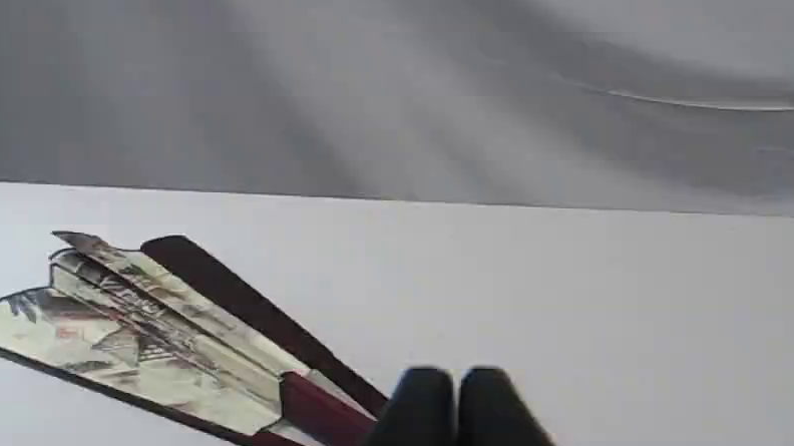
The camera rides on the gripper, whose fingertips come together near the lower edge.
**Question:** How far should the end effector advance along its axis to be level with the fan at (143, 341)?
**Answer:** Approximately 342 mm.

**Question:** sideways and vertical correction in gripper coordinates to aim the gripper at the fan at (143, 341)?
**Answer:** Left: 166 mm, down: 164 mm.

